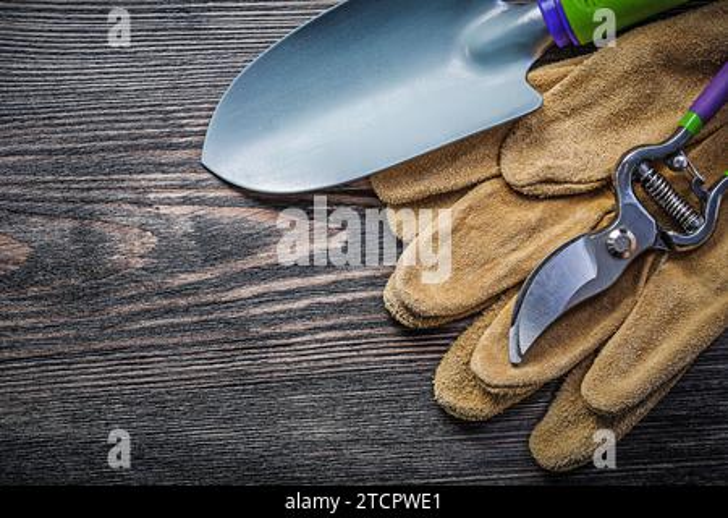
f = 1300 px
[request] Where along the depth axis is the glove finger at x=487, y=248, counting from the camera, in millimeters?
[reply] The distance between the lens and the glove finger at x=487, y=248 is 480 millimeters.
[request] Where along the depth axis is the curved metal blade at x=562, y=287, counting from the camera, in millimeters?
[reply] The distance between the lens and the curved metal blade at x=562, y=287 is 462 millimeters.
[request] Where along the depth axis is the metal spring on shears, counting from the camera, in millimeters?
[reply] The distance between the lens and the metal spring on shears is 462 millimeters.
[request] Where along the depth axis is the surface at x=392, y=97, counting from the camera, in millimeters?
[reply] The distance between the lens and the surface at x=392, y=97 is 482 millimeters.
[request] Where along the depth axis is the surface at x=387, y=321, counting from the camera, in millimeters?
[reply] The distance between the lens and the surface at x=387, y=321 is 489 millimeters.
